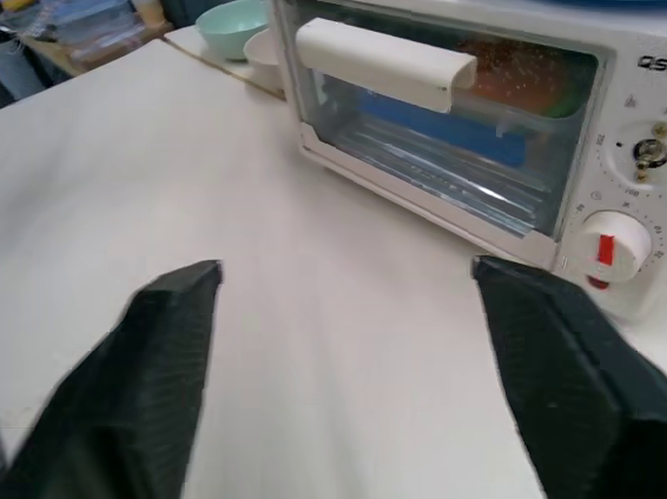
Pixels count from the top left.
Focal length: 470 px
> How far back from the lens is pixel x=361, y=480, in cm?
25.8 centimeters
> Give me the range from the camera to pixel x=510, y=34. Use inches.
8.9 inches
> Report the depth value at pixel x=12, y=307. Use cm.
39.6 centimeters
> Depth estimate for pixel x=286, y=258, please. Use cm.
38.5 centimeters
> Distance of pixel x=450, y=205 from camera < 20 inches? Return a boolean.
true
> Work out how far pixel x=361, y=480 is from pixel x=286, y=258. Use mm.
183 millimeters
